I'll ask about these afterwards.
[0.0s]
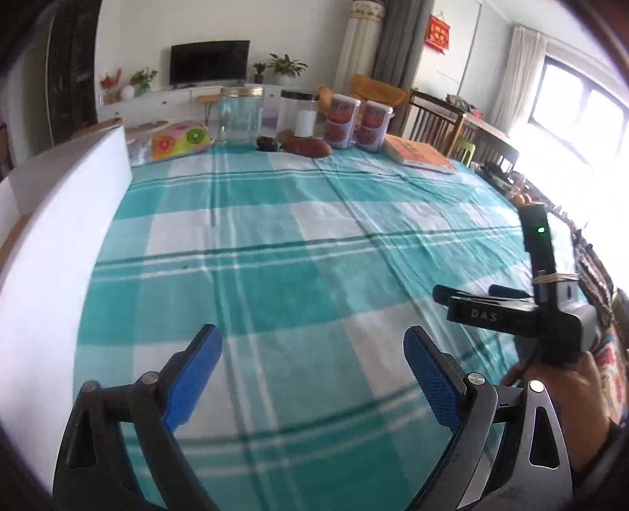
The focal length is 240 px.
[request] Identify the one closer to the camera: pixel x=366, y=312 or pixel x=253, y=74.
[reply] pixel x=366, y=312
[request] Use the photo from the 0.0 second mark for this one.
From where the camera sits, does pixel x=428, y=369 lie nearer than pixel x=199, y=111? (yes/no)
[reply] Yes
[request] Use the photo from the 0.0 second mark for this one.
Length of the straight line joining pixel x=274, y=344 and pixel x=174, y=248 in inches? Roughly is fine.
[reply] 6
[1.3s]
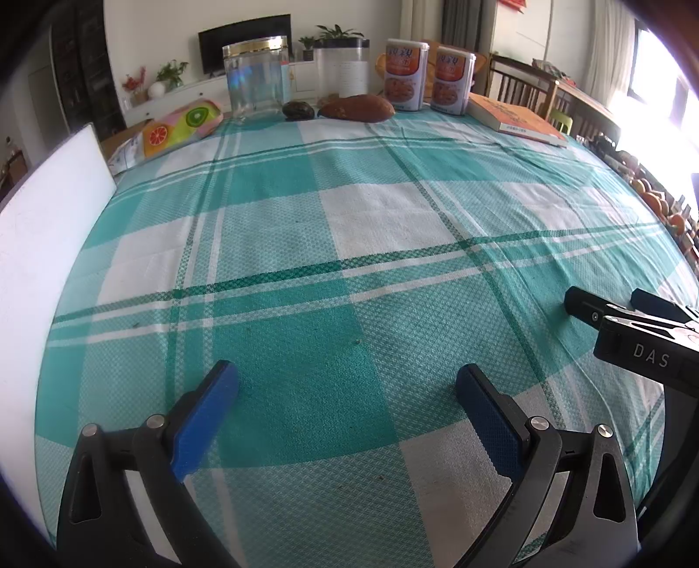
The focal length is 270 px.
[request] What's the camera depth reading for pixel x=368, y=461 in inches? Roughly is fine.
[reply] 4
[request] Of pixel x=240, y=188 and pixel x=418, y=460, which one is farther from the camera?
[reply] pixel x=240, y=188
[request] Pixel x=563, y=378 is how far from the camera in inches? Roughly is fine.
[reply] 4
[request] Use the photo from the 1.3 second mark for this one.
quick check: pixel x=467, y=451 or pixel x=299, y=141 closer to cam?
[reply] pixel x=467, y=451
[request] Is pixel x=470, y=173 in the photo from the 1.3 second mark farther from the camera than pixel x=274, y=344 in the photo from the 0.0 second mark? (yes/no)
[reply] Yes
